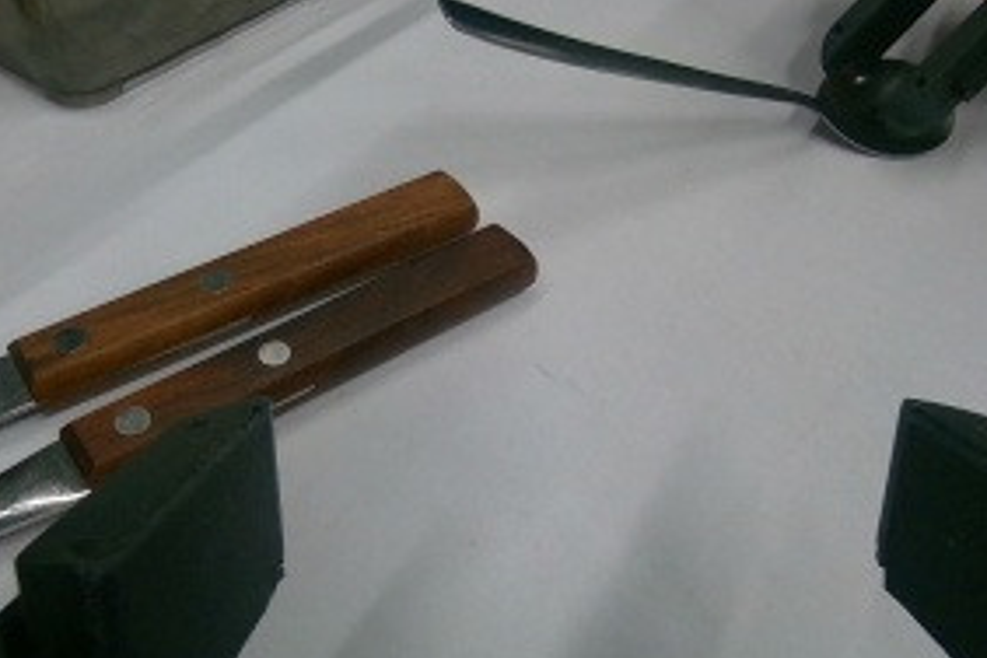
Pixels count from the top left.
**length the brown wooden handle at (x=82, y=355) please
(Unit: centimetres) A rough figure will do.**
10 centimetres

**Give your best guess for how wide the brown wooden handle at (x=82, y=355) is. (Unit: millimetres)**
14 millimetres

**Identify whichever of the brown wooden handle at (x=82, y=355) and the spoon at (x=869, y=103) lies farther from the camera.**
the spoon

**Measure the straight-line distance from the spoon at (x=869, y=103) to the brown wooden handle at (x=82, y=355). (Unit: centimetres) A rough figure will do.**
22 centimetres

